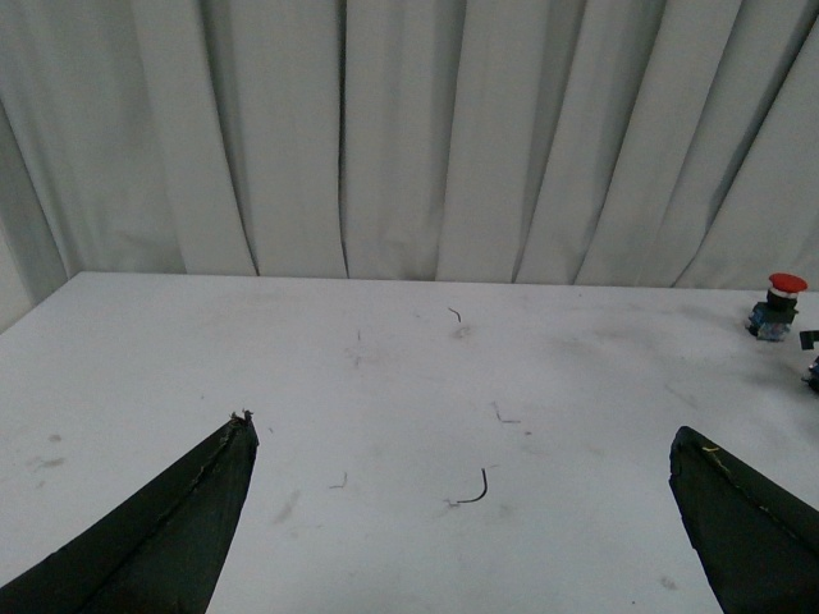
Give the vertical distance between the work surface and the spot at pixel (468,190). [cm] 14 cm.
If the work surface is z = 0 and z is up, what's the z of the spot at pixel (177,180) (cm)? 15 cm.
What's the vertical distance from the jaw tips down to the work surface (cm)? 26 cm.
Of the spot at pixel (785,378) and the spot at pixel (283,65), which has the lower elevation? The spot at pixel (785,378).
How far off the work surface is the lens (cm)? 33 cm.
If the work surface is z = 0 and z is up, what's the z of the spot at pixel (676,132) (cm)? 22 cm.
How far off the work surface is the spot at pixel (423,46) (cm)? 29 cm.
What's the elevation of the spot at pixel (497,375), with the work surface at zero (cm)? 0 cm.
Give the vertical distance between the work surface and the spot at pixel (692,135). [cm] 22 cm.
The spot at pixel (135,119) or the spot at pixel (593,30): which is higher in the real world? The spot at pixel (593,30).
